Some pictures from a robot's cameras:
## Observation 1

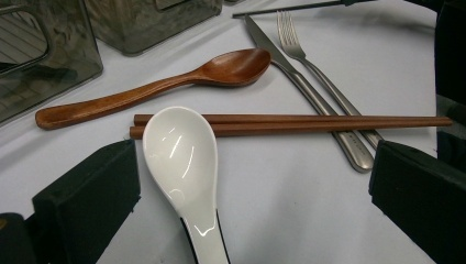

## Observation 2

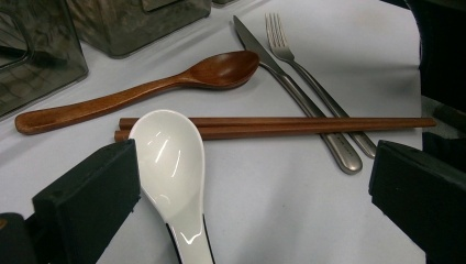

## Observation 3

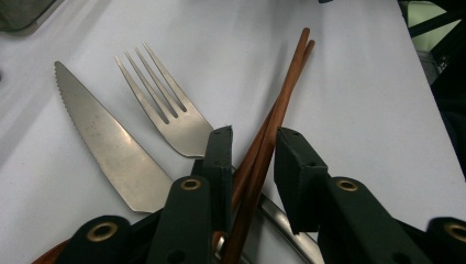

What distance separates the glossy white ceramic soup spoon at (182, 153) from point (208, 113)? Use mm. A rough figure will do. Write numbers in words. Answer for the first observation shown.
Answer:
Fifty-three millimetres.
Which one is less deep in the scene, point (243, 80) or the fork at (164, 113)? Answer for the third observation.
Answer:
The fork at (164, 113).
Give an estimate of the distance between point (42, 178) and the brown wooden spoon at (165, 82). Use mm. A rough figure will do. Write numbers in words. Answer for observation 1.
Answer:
Ninety-nine millimetres.
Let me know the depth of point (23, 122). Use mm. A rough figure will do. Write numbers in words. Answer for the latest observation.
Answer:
One hundred twenty-one millimetres.
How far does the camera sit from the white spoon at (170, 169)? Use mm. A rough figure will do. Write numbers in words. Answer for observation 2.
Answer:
One hundred thirty-six millimetres.
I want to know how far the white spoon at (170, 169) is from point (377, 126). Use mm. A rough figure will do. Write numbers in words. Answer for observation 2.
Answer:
One hundred sixty-four millimetres.
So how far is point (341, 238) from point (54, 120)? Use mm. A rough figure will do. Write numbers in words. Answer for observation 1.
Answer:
One hundred ninety millimetres.
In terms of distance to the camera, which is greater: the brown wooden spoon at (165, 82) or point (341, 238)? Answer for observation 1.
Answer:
The brown wooden spoon at (165, 82).
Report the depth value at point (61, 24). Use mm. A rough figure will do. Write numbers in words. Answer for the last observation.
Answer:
One hundred fifty-seven millimetres.
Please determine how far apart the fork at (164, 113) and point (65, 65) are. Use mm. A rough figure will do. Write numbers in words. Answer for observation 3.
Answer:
Seventy-three millimetres.
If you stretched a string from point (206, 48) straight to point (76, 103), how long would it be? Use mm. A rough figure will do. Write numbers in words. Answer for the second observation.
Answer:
One hundred thirty-three millimetres.
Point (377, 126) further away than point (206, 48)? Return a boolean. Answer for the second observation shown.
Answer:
False
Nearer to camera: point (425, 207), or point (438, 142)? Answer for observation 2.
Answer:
Point (425, 207).
